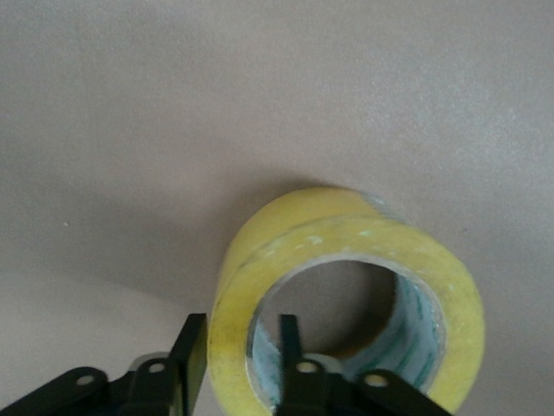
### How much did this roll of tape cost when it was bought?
The photo can't tell

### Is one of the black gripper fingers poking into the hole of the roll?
Yes, it is

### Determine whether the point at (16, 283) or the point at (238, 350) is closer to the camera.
the point at (238, 350)

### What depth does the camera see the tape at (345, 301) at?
approx. 199 millimeters

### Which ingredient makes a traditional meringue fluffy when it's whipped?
Egg whites

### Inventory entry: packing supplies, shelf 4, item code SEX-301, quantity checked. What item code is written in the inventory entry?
SEX-301

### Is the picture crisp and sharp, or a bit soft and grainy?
A bit soft and grainy

